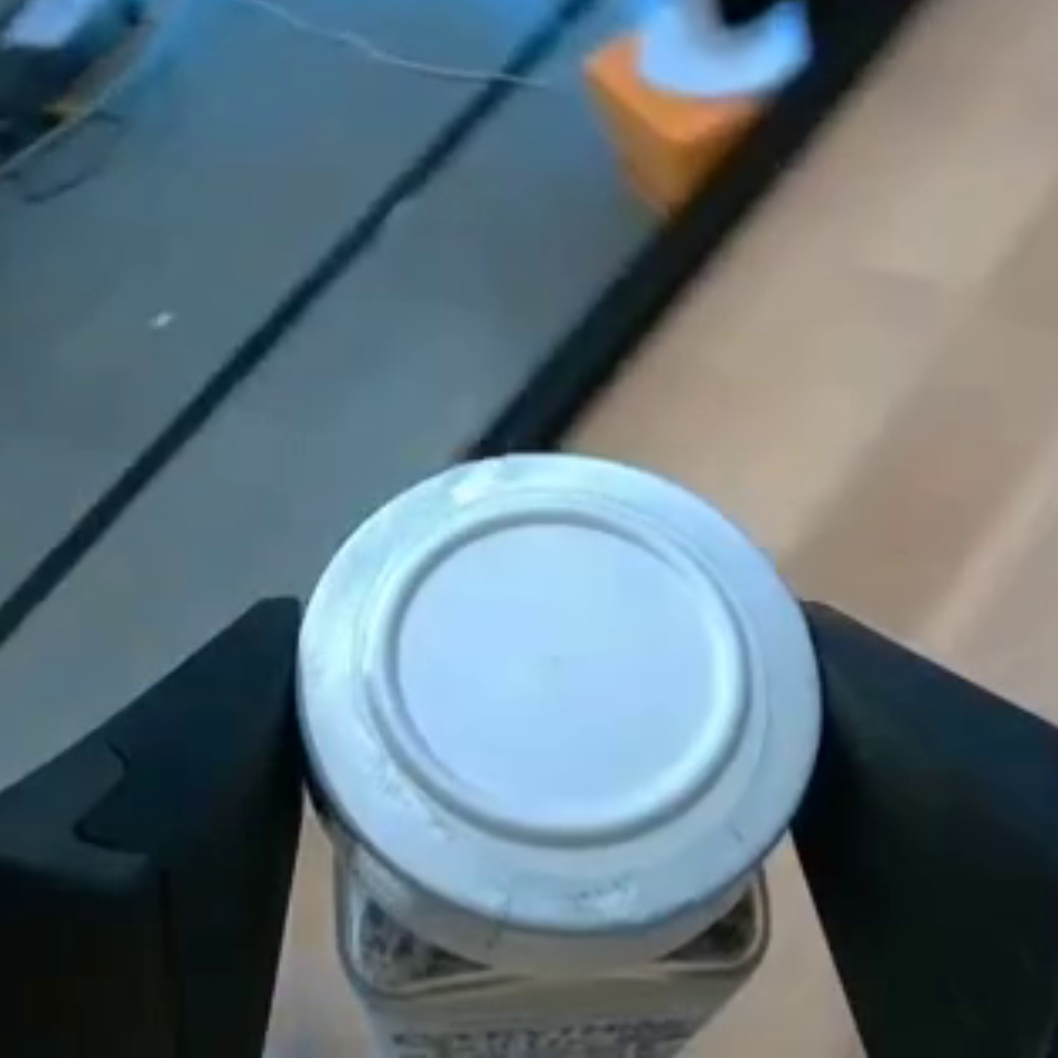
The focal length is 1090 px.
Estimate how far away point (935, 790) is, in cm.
7.4
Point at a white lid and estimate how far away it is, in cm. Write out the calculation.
Location: (559, 670)
Endpoints: (303, 713), (817, 713)
Size in pixels = 817 - 303 = 514 px
Physical size ≈ 4.2 cm
Depth = focal length × physical size / size in pixels = 1090 × 4.2 / 514 = 8.9 cm
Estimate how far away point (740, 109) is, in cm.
142.3
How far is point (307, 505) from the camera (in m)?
1.701
